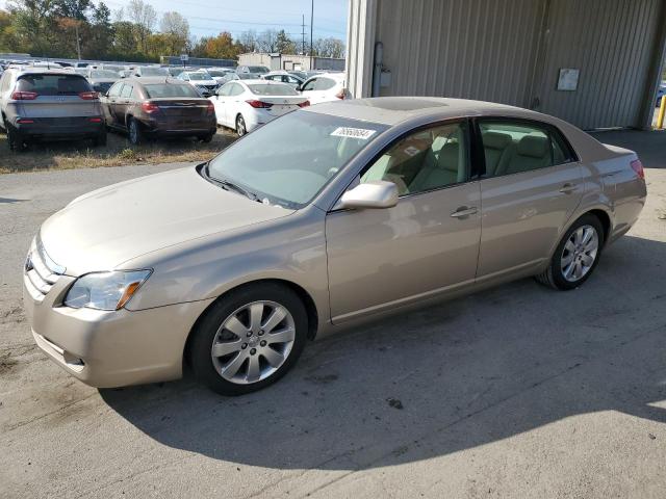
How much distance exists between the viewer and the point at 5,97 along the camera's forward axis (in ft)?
34.5

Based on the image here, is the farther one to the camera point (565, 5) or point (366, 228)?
point (565, 5)

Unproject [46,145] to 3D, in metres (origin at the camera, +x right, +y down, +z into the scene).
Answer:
(-5.82, -2.12, 11.33)

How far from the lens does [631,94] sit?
1633 centimetres

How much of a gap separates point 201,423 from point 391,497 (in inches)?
42.8

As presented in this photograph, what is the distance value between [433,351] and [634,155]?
2.84 meters

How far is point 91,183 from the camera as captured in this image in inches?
334

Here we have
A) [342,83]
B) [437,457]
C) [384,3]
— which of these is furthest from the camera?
[342,83]

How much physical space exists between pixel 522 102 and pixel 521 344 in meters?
11.7

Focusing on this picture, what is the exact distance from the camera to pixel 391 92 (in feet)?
37.3

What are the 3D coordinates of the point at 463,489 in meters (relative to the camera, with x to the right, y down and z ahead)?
(0.60, 1.11, 2.57)

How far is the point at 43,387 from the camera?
326cm

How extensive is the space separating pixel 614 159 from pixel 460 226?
198 centimetres

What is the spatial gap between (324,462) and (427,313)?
1855 mm

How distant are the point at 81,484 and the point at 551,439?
232 cm

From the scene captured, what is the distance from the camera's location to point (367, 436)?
9.50 ft

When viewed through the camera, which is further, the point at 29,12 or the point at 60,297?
the point at 29,12

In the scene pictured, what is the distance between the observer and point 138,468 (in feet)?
8.67

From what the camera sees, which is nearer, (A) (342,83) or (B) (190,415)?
(B) (190,415)

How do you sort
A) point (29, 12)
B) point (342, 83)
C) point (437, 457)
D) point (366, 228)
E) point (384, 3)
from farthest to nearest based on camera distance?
point (29, 12) → point (342, 83) → point (384, 3) → point (366, 228) → point (437, 457)

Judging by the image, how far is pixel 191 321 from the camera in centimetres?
288

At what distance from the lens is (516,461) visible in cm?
275

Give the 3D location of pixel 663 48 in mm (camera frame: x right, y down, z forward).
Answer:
(9421, -5742, 15906)
